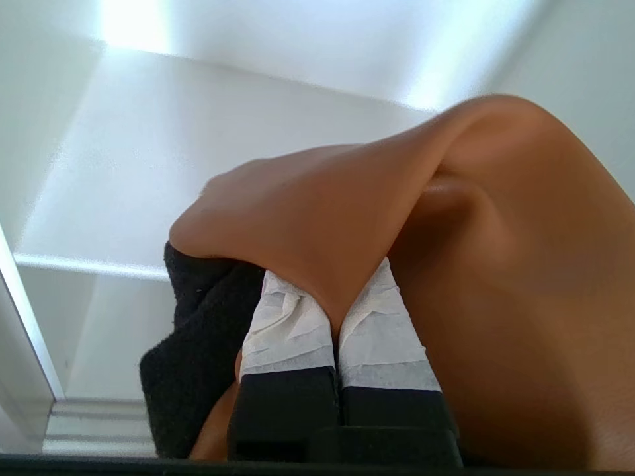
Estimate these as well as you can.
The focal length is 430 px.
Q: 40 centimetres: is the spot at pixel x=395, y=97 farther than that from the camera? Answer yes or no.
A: Yes
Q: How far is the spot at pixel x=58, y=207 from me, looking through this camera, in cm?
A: Roughly 50.1 centimetres.
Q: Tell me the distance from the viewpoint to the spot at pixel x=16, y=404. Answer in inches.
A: About 23.2 inches.
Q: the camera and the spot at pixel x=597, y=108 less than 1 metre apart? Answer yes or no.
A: Yes
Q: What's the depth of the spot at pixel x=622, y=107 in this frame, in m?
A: Depth: 0.543 metres.
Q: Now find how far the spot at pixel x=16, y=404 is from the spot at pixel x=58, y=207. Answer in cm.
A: I get 32.4 centimetres.
